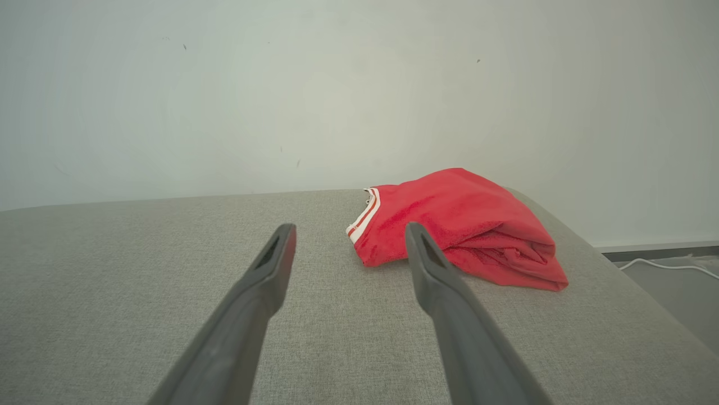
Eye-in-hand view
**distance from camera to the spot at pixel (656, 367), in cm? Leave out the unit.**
20.2

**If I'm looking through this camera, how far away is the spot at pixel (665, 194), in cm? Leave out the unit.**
67.8

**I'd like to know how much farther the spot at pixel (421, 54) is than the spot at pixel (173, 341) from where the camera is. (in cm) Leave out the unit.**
29.0

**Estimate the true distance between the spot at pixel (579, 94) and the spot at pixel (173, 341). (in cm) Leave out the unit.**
76.9

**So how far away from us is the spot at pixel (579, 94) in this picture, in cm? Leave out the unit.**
55.6

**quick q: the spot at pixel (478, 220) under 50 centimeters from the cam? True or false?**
true

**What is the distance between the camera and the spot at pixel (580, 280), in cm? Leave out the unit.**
28.7

